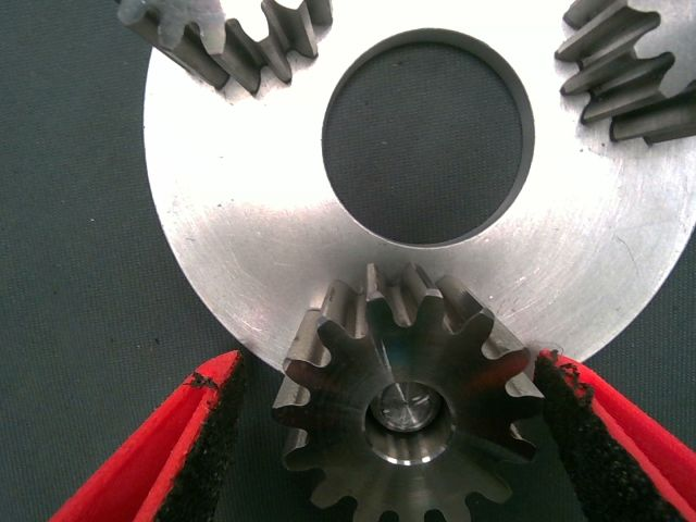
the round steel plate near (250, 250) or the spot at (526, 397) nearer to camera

the spot at (526, 397)

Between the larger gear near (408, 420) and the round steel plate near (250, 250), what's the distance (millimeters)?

54 mm

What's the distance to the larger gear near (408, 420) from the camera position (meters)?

0.086 m

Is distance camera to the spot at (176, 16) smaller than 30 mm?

nope

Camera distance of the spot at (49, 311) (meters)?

0.115 m

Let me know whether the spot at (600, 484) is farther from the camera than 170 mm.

nope

